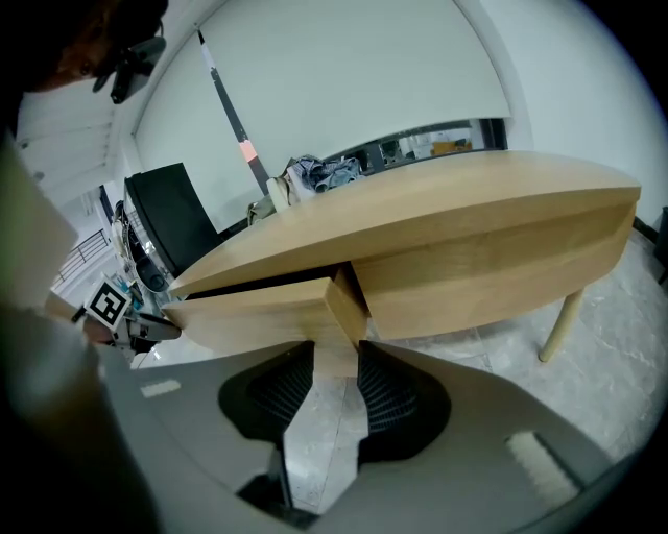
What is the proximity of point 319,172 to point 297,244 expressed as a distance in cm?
81.0

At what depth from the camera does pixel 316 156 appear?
2.961 ft

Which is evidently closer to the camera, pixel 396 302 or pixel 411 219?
pixel 411 219

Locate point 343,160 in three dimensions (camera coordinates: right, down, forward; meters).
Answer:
(0.038, -0.641, 0.876)

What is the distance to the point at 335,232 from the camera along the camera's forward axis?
0.085m

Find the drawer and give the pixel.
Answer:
(251, 312)

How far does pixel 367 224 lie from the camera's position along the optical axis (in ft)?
0.250

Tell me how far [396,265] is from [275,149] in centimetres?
123.9

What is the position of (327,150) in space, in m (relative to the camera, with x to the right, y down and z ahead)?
(-0.066, -0.704, 0.861)

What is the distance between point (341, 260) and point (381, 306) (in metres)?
0.063

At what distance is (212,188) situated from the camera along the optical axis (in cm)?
108.9

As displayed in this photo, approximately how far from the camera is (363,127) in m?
0.726

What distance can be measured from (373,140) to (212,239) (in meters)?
1.148

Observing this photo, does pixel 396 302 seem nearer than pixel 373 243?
No

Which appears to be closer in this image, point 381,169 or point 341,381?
point 341,381

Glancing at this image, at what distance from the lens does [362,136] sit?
759mm

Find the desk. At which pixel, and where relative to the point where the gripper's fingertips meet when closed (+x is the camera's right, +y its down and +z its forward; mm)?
(439, 208), offset (59, -81, -37)

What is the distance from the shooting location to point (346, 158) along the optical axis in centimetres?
89.5

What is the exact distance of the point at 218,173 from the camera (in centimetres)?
100.8
